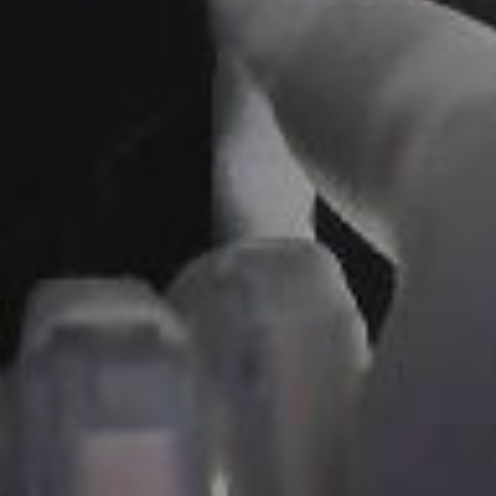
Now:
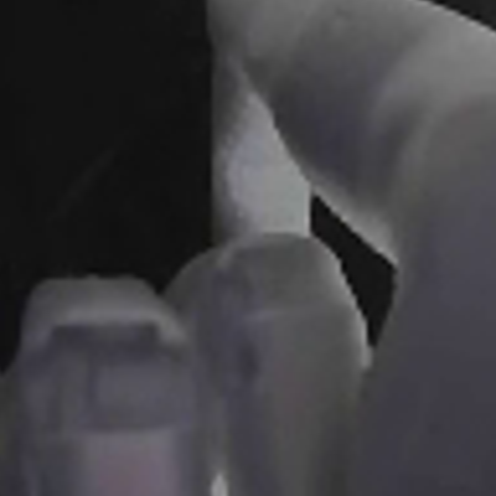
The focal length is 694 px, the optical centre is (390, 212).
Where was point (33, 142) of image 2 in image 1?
[92, 92]
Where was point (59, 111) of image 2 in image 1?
[118, 68]
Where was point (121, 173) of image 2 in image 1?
[172, 136]
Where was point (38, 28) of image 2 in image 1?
out of view
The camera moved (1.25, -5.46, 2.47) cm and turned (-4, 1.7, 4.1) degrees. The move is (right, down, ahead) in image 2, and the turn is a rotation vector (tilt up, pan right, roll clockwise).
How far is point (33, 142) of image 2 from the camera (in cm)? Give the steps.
Match in image 1: (92, 92)
Lens distortion: too large to triangulate
Estimated depth ~ 51.4 cm
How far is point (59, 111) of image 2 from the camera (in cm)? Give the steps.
Match in image 1: (118, 68)
Lens distortion: too large to triangulate
Estimated depth ~ 53.4 cm
